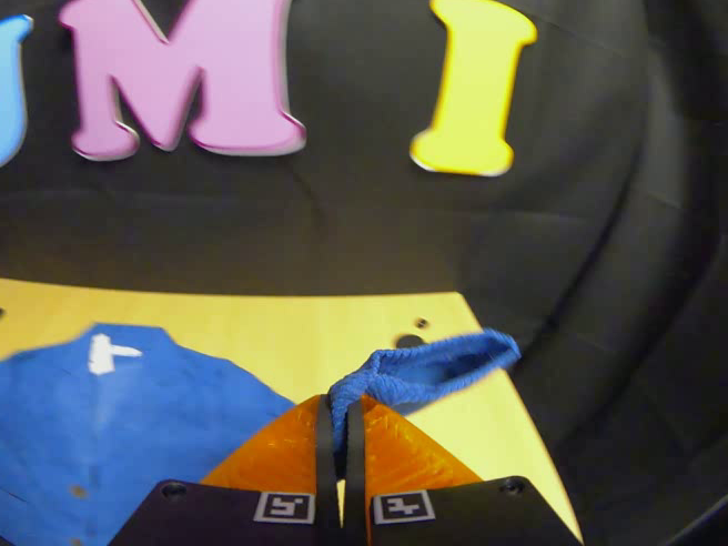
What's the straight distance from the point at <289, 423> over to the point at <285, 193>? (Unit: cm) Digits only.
42.7
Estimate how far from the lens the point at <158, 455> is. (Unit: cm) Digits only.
32.9
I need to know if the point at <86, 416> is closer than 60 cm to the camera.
yes
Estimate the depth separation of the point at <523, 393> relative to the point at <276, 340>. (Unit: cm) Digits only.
27.8
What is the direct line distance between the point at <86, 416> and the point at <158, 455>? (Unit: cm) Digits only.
13.4
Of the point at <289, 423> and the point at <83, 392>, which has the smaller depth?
point at <289, 423>
